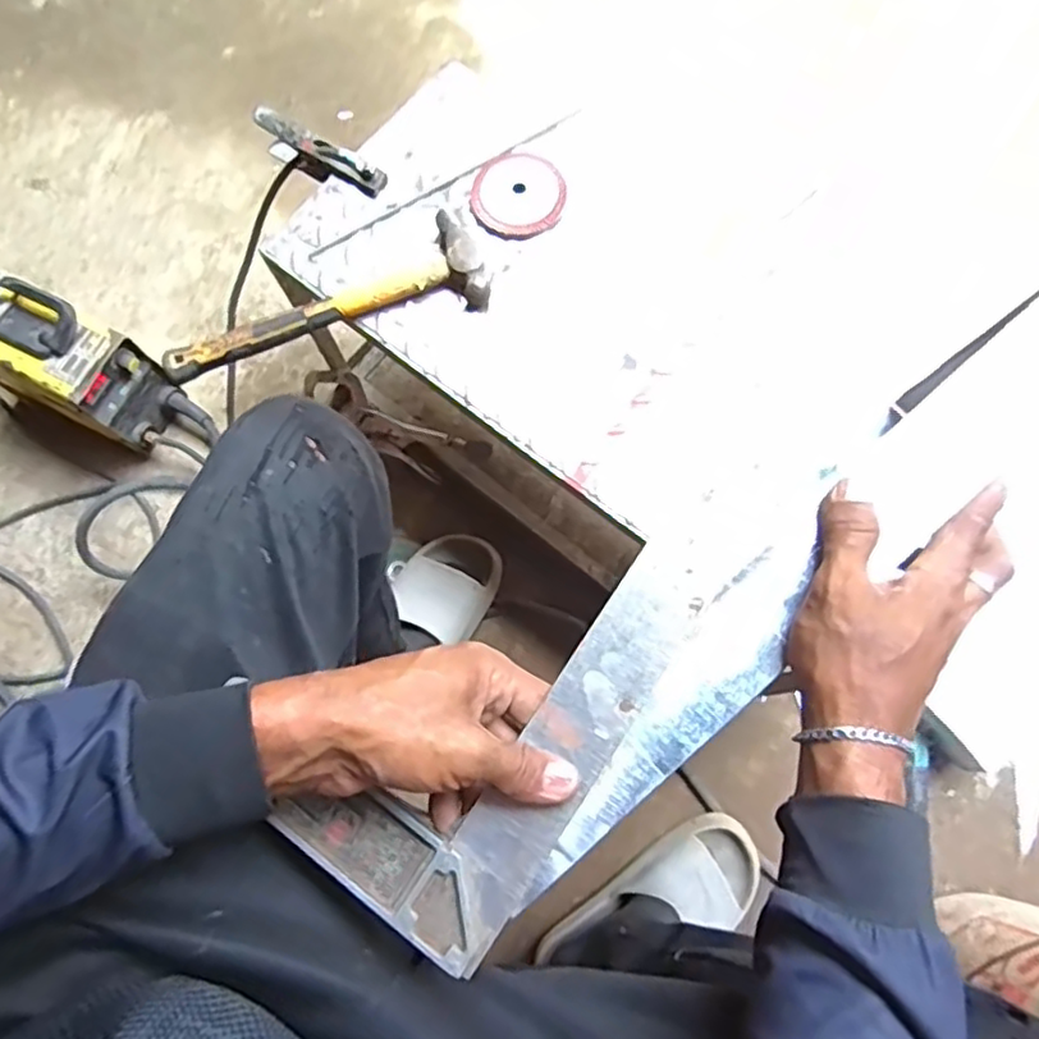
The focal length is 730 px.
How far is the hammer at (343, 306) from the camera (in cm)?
69.1
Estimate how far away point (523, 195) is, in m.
0.719
